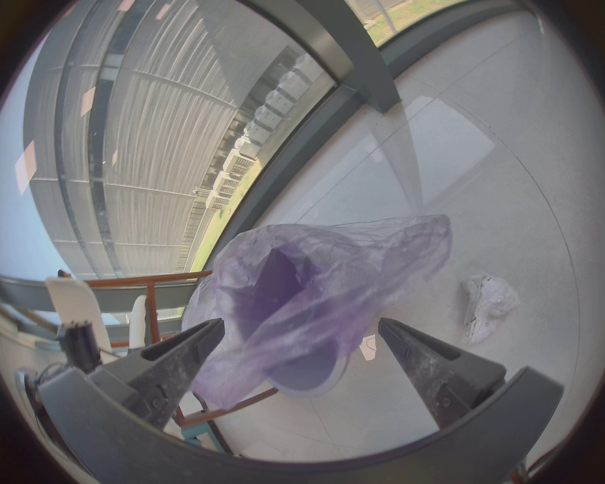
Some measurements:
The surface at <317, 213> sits 43.7 cm from the camera.
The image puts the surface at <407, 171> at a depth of 28.4 cm.
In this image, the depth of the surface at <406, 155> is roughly 28.2 cm.
